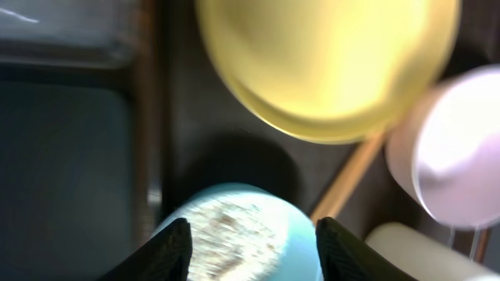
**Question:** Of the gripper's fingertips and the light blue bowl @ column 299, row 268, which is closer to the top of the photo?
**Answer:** The gripper's fingertips are closer to the top edge than the light blue bowl @ column 299, row 268.

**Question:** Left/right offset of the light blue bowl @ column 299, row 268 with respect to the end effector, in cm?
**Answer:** From here, 3.7 cm right.

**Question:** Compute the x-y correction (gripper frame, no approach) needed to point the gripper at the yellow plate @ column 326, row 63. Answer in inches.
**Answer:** Move 2.3 in right and 1.6 in up.

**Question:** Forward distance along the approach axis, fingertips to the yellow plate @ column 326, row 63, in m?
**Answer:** 0.130 m ahead.

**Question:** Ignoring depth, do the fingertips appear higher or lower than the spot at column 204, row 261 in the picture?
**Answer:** In the picture, the fingertips appear higher than the spot at column 204, row 261.

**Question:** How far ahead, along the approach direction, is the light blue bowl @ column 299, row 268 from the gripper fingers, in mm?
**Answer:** Roughly 58 mm ahead of the tips.

